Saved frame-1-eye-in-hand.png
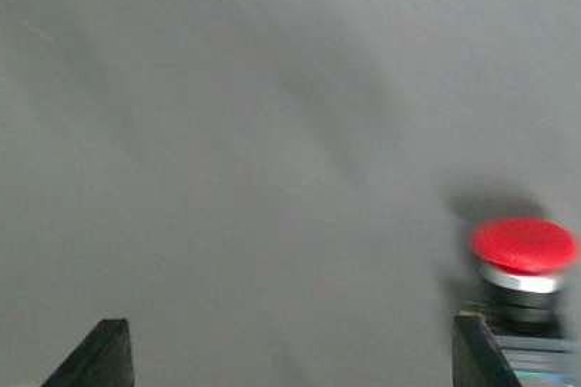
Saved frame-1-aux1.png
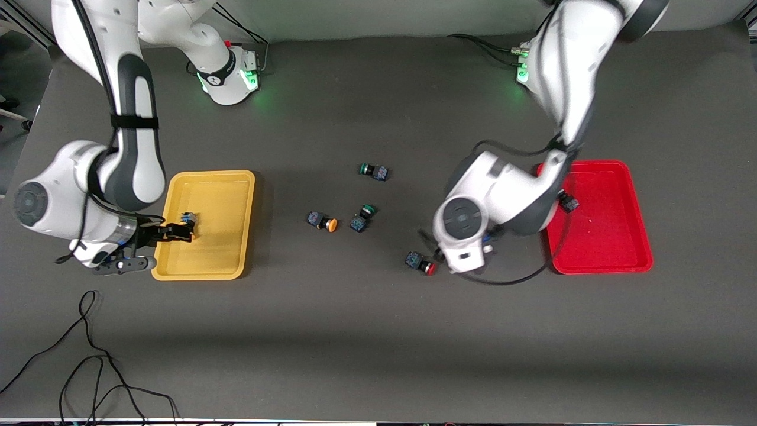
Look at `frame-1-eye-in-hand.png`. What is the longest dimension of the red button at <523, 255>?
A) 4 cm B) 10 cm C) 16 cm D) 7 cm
A
